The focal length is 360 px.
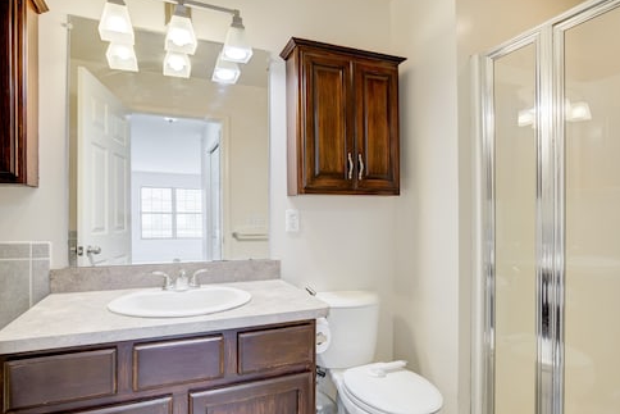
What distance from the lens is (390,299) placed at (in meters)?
2.17

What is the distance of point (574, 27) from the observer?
1.58m

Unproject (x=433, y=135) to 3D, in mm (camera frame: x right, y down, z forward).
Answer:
(634, -370, 1929)

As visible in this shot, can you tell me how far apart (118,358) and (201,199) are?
2.73 ft

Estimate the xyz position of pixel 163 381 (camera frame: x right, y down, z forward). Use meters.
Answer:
(-0.47, 0.56, 1.11)

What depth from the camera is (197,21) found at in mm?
1740

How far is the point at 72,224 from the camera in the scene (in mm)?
1468

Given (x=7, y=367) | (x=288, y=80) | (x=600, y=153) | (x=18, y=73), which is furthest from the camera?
(x=288, y=80)

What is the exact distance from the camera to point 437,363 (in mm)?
1855

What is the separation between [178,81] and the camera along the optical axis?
170cm

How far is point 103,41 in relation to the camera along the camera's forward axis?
1.55m

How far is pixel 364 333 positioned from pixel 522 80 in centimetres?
139

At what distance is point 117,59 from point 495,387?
2306 mm

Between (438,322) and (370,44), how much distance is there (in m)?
1.60

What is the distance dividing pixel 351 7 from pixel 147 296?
189 cm

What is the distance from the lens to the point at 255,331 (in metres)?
1.25

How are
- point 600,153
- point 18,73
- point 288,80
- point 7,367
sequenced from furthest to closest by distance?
1. point 288,80
2. point 600,153
3. point 18,73
4. point 7,367

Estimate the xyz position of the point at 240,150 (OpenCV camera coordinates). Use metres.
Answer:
(-0.36, -0.29, 1.83)

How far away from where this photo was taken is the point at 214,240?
173 centimetres

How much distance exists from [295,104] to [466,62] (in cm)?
86

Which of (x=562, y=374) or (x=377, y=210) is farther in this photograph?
(x=377, y=210)

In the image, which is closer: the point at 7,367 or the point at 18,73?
the point at 7,367

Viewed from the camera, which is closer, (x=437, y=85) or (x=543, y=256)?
(x=543, y=256)
